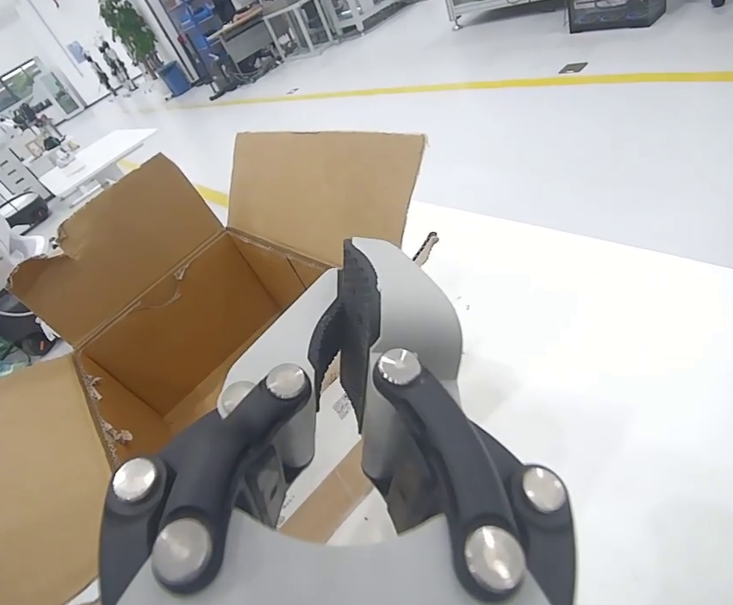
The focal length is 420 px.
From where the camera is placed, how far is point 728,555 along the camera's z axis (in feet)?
0.893

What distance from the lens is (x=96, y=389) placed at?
39.1cm

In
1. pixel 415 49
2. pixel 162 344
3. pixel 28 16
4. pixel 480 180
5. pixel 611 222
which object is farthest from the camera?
pixel 28 16

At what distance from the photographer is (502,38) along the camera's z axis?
2793mm

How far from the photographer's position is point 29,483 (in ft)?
0.922

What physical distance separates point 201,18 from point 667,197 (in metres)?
6.432

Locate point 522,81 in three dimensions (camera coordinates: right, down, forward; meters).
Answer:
(0.852, -1.219, 2.229)

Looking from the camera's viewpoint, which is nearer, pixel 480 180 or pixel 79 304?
pixel 79 304

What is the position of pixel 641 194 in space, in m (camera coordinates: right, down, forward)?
(0.905, -0.353, 1.362)

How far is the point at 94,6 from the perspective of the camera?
215.11 inches

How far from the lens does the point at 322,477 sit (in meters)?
0.382

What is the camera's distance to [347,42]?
15.119ft

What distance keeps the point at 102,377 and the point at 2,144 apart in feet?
6.405

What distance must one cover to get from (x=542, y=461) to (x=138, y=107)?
23.018ft

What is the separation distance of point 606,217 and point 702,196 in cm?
28.3

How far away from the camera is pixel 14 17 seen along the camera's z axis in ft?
17.104

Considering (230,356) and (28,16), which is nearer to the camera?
(230,356)

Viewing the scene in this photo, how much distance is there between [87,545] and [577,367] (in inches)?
16.05

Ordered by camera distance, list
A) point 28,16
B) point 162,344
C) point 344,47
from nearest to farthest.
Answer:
point 162,344, point 344,47, point 28,16

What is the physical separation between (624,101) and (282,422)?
7.248 ft

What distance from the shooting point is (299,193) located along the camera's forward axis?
41.3 centimetres

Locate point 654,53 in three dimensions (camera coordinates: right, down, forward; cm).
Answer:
(139.7, -120.0, 191.3)

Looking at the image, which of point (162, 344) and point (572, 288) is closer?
point (572, 288)
